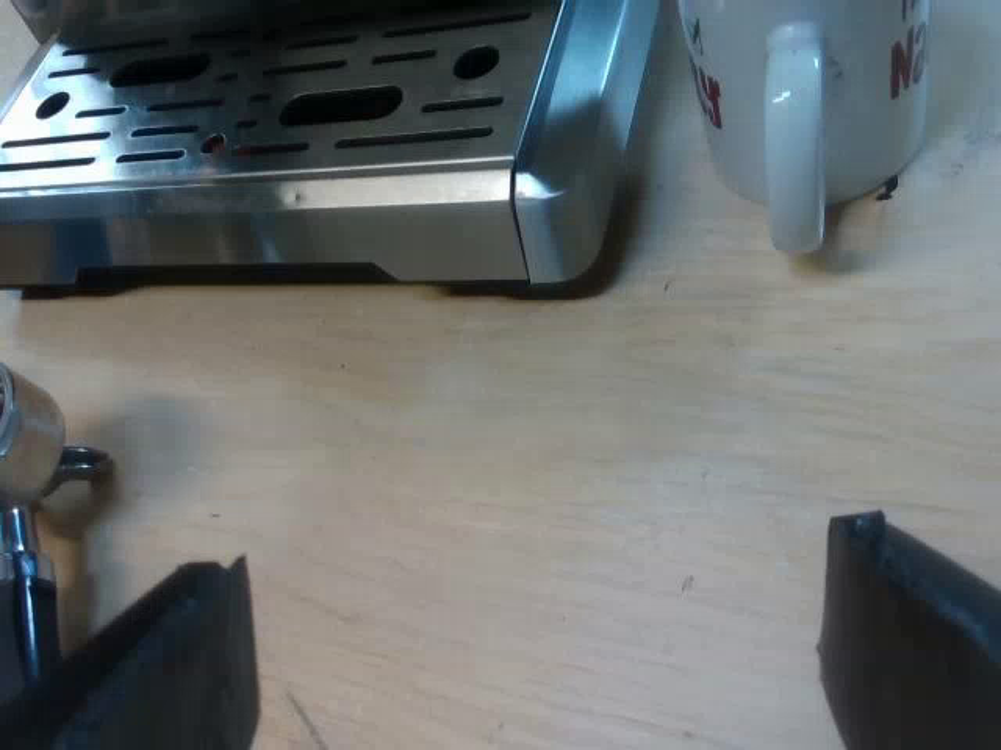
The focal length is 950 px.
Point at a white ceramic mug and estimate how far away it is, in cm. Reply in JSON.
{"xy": [798, 94], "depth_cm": 28.6}
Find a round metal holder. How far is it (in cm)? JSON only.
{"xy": [25, 432], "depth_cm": 34.0}
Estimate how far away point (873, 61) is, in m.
0.307
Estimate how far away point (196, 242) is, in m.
0.399
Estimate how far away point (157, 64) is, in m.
0.450
